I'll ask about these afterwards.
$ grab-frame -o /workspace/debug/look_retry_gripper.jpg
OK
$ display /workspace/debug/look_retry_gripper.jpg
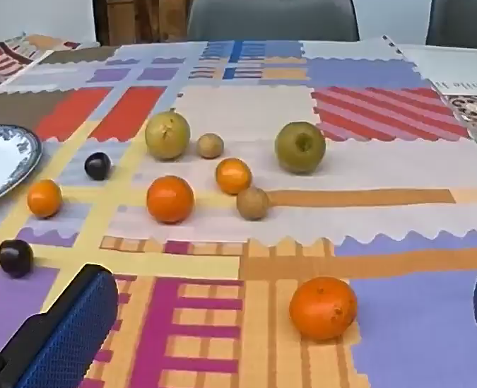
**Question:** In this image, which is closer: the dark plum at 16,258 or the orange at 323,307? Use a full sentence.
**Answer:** The nearer to the camera, of the dark plum at 16,258 and the orange at 323,307, is the orange.

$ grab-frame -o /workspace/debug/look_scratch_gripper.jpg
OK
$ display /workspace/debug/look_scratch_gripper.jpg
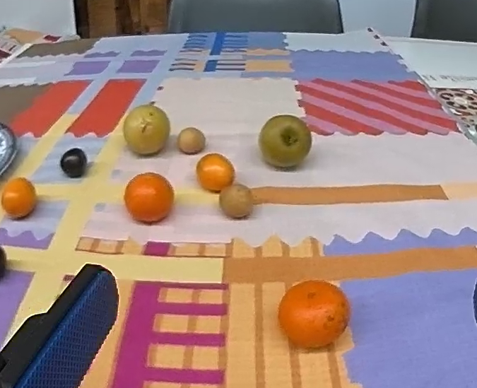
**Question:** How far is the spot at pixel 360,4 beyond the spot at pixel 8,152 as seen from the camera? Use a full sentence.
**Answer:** The depth of the spot at pixel 360,4 minus the depth of the spot at pixel 8,152 comes out to 0.816m.

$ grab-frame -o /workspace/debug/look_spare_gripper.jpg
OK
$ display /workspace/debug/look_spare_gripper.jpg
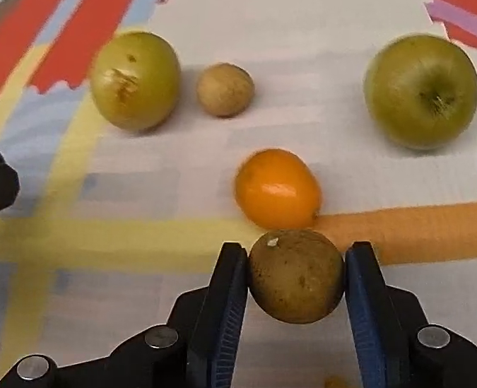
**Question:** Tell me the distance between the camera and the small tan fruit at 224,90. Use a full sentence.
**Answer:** Judging by eye, the small tan fruit at 224,90 is 0.199m from the camera.

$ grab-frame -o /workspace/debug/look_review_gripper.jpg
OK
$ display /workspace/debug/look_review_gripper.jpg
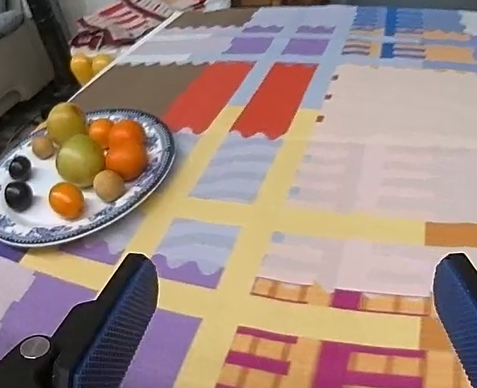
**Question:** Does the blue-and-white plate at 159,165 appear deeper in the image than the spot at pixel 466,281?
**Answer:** yes

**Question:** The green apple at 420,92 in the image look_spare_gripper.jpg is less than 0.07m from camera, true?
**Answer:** no

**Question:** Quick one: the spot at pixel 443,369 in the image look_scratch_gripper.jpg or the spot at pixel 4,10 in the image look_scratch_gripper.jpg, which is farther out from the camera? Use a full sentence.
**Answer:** Between the spot at pixel 4,10 in the image look_scratch_gripper.jpg and the spot at pixel 443,369 in the image look_scratch_gripper.jpg, the more distant from the lens is the spot at pixel 4,10 in the image look_scratch_gripper.jpg.

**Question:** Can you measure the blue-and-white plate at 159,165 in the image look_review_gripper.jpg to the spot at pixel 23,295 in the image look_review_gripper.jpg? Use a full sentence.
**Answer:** The 3D distance between the blue-and-white plate at 159,165 in the image look_review_gripper.jpg and the spot at pixel 23,295 in the image look_review_gripper.jpg comes to 0.171m.

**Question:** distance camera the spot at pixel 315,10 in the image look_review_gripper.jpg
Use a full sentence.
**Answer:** Relative to the camera, the spot at pixel 315,10 in the image look_review_gripper.jpg sits at a depth of 0.722m.

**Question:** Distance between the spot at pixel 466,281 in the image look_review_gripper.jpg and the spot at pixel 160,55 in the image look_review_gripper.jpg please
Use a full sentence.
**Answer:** Taking depth into account, the spot at pixel 466,281 in the image look_review_gripper.jpg and the spot at pixel 160,55 in the image look_review_gripper.jpg are 0.627m apart.

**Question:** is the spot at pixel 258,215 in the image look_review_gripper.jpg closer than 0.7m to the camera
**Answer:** yes

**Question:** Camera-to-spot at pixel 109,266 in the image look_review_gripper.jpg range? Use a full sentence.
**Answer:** The scene depth at the spot at pixel 109,266 in the image look_review_gripper.jpg is 0.328m.

